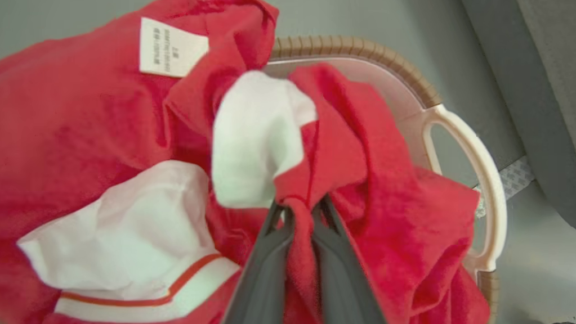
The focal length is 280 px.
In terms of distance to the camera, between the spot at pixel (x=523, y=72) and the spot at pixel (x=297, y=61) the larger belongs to the spot at pixel (x=523, y=72).
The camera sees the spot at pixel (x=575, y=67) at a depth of 22.6 cm.
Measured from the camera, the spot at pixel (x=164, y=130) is 14.4 cm away.
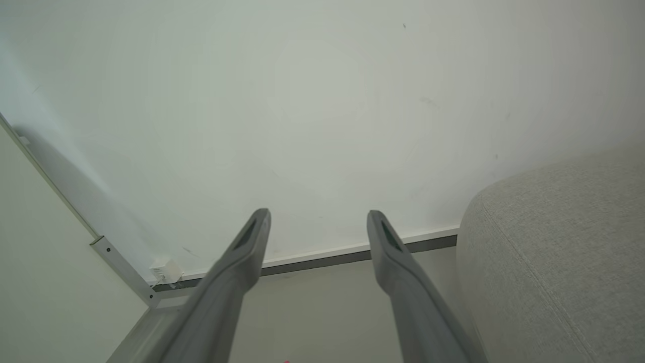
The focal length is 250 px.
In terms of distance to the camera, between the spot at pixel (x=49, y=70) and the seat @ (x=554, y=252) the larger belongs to the spot at pixel (x=49, y=70).
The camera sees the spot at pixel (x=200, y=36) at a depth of 53.4 cm.
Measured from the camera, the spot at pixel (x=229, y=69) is 56.3 cm away.
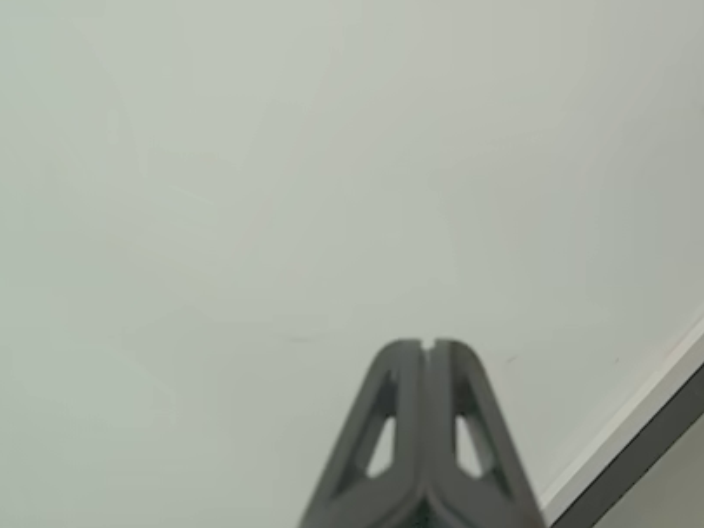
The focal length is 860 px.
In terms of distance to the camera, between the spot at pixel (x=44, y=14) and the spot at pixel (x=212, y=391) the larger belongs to the spot at pixel (x=212, y=391).
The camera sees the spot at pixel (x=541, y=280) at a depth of 70.3 cm.
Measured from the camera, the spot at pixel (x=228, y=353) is 74.0 cm away.
